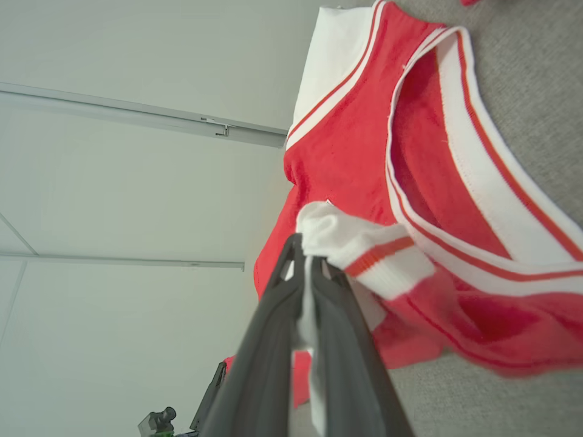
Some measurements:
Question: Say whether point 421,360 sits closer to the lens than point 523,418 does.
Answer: No

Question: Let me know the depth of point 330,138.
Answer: 24.5 cm

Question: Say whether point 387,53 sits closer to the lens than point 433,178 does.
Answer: No

